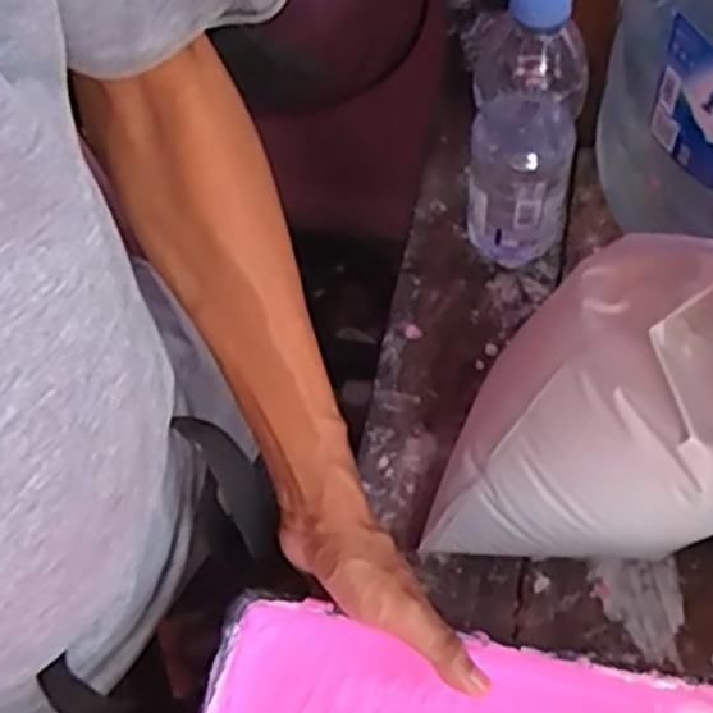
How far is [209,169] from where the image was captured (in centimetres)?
40.7

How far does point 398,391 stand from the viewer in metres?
0.630

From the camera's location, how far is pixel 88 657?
1.558ft

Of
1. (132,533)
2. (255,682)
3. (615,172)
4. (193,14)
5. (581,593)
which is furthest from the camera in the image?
(615,172)

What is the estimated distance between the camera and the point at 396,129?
1.380 meters

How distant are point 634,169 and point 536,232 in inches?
3.09

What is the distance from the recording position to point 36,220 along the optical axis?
31.4 centimetres

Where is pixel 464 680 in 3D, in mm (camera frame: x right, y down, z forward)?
(54, 160, 436)

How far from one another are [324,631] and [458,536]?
0.113m

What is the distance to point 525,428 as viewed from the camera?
1.731ft

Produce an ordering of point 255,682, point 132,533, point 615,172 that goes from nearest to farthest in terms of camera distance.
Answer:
point 132,533 < point 255,682 < point 615,172

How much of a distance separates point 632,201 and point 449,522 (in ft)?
0.835

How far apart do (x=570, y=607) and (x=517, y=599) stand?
3.3 centimetres

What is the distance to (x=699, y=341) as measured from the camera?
0.480 metres

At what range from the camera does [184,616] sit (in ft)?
2.188

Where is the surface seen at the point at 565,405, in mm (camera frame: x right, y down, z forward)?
(122, 28, 509)

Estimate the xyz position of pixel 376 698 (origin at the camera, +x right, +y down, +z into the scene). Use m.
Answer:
(0.012, 0.180, 0.472)

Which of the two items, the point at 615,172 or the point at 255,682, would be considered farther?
the point at 615,172

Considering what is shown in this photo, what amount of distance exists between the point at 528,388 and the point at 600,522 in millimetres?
91

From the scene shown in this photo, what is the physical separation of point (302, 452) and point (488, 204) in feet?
0.788

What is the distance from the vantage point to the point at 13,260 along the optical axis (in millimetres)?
316

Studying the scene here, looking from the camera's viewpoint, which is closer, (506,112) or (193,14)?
(193,14)

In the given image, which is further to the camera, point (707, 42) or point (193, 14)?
point (707, 42)
